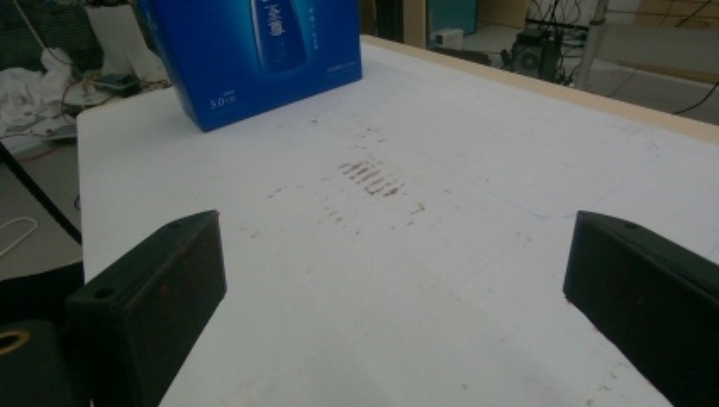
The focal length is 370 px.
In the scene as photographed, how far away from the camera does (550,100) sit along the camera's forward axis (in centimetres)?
47.6

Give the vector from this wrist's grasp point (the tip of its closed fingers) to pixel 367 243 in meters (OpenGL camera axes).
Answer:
(-0.002, -0.027, -0.200)

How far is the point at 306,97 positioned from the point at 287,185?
236 mm

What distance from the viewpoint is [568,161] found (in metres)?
0.368

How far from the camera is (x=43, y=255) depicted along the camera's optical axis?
1599 millimetres

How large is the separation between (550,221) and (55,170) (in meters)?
2.793

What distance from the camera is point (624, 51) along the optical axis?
143.9cm

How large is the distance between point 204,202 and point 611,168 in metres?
0.409

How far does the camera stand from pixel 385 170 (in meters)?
0.394

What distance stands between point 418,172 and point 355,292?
0.162 metres

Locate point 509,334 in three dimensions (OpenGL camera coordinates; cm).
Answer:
(9.4, -8.3, -23.1)

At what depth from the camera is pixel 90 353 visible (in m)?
0.058

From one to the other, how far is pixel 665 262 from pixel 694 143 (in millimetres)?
407

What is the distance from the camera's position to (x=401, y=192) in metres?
0.361

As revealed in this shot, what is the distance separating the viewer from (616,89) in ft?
6.184

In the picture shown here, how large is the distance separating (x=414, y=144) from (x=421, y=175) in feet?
0.206

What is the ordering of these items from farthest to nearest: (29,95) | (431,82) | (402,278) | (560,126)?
(29,95), (431,82), (560,126), (402,278)

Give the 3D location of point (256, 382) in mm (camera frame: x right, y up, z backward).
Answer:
(-63, -111, -227)

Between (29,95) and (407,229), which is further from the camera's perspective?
(29,95)

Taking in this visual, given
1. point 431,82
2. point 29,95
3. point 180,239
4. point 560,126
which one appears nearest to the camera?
point 180,239

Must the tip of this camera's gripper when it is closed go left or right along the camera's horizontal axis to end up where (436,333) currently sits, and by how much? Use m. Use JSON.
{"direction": "right", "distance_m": 0.041}

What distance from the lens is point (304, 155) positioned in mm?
442

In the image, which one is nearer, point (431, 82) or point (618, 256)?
point (618, 256)

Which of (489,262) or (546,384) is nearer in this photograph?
(546,384)

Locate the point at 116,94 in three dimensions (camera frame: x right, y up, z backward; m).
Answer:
(-2.059, 0.926, -3.099)

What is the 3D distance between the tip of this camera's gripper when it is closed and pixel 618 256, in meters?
0.058

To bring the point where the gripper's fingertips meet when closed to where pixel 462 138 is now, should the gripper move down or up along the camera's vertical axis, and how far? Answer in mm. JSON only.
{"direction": "up", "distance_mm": 82}
